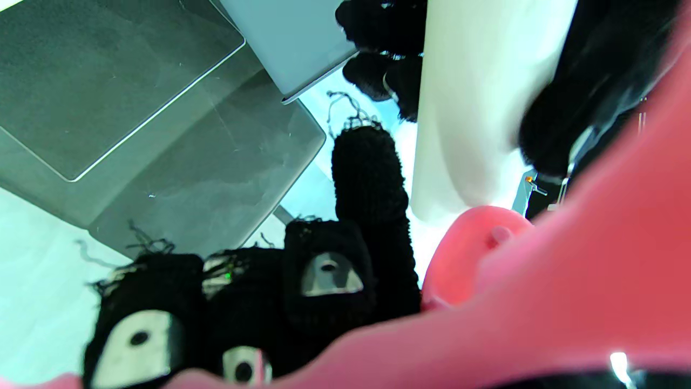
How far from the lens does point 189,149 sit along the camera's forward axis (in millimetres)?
426

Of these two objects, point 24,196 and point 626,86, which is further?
point 24,196

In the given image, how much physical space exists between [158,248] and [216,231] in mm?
75

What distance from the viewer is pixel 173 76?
42.3cm

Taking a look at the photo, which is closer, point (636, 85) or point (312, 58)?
point (636, 85)

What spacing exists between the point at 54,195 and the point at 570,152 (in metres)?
0.48

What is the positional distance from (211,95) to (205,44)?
3.19 inches

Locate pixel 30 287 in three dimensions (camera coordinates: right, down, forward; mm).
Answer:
(-352, 102, 332)

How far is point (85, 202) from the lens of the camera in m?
0.36

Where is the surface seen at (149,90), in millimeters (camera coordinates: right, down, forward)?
(-259, -149, 405)

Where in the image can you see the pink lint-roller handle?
(567, 281)

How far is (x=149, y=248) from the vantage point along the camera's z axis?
391 millimetres

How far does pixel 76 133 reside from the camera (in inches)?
14.14

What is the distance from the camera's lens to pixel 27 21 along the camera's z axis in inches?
13.25

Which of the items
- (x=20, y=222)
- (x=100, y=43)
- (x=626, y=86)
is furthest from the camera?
(x=100, y=43)

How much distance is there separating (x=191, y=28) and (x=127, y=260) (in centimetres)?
34.5

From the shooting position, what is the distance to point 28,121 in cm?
33.6

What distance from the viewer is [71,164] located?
355 mm
